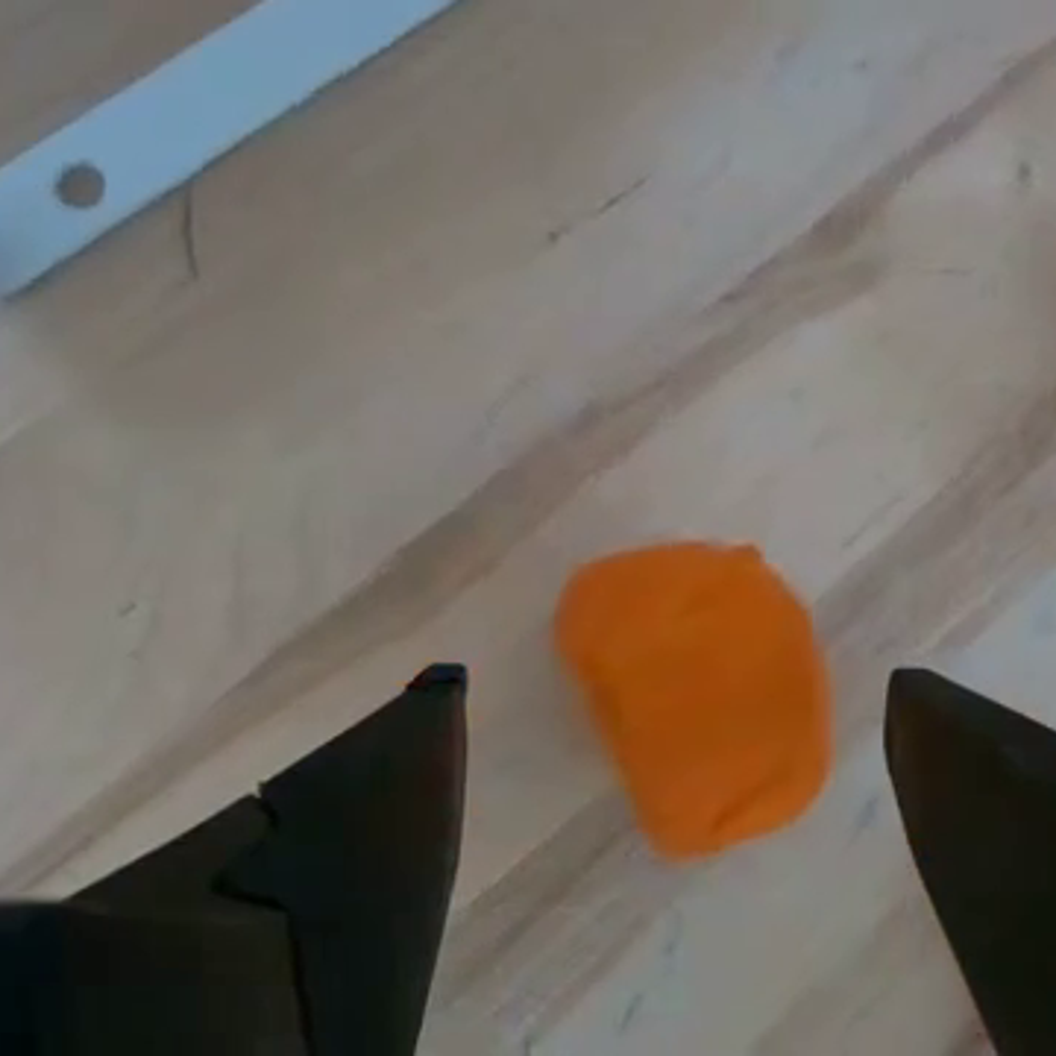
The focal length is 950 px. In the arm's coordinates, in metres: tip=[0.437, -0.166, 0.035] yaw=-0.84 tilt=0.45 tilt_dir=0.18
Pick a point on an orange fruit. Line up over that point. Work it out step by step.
Orange fruit: pixel (696, 696)
Where the gripper would land: (651, 695)
Offset right in the image ≈ 0.005 m
Offset up in the image ≈ 0.000 m
Image right, in the arm's axes = (cos(yaw), sin(yaw)) = (cos(-0.84), sin(-0.84)) = (0.667, -0.745)
Image up, in the arm's axes = (-sin(yaw), cos(yaw)) = (0.745, 0.667)
Move = offset right × image right + offset up × image up = 0.005 × (0.667, -0.745) + 0.000 × (0.745, 0.667) = (0.003, -0.004) m
Target = tip + move = (0.437, -0.166) + (0.003, -0.004) = (0.440, -0.170) m
Distance to move = √(0.003² + (-0.004)²) = 0.005 m
Already lined up (within 0.02 m)? 0.005 < 0.02, so yes
